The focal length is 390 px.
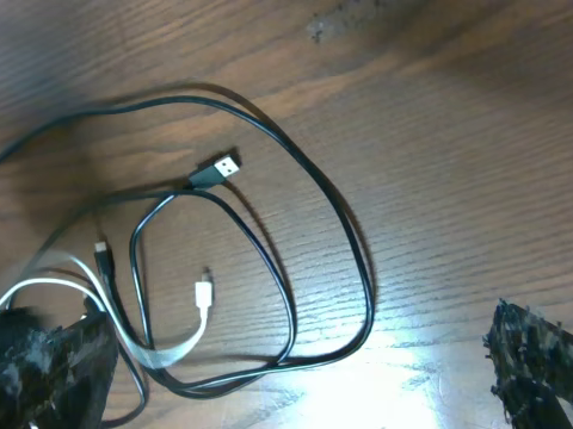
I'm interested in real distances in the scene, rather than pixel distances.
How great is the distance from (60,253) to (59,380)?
0.284 metres

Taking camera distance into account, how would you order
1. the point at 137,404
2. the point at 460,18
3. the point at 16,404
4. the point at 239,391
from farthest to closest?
the point at 137,404, the point at 239,391, the point at 460,18, the point at 16,404

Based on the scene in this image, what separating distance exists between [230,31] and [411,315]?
0.708ft

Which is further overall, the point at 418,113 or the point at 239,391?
the point at 239,391

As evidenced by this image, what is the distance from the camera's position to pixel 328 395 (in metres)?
0.262

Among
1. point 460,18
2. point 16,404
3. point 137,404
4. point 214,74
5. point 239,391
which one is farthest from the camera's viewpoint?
point 137,404

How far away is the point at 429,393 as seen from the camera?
242mm

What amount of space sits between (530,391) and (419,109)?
178 millimetres

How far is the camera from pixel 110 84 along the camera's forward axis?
0.284 m

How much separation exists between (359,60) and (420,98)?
1.69 inches

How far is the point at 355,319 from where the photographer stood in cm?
25.1

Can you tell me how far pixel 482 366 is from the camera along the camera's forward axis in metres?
0.231

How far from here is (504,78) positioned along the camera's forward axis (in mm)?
210

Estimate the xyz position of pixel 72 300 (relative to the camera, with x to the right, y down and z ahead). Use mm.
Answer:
(-175, 71, 319)

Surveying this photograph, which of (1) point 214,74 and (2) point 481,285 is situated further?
(1) point 214,74

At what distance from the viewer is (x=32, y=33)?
30.0 cm

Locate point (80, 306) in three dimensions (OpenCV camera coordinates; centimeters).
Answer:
(-16.7, 7.5, 31.7)

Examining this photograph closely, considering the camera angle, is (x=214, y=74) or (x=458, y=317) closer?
(x=458, y=317)

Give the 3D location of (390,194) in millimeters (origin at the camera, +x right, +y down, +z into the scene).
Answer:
(64, -12, 235)

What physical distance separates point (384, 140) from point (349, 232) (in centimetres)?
6.1

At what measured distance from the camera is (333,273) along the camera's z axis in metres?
0.251

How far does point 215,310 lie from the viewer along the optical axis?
0.920 ft
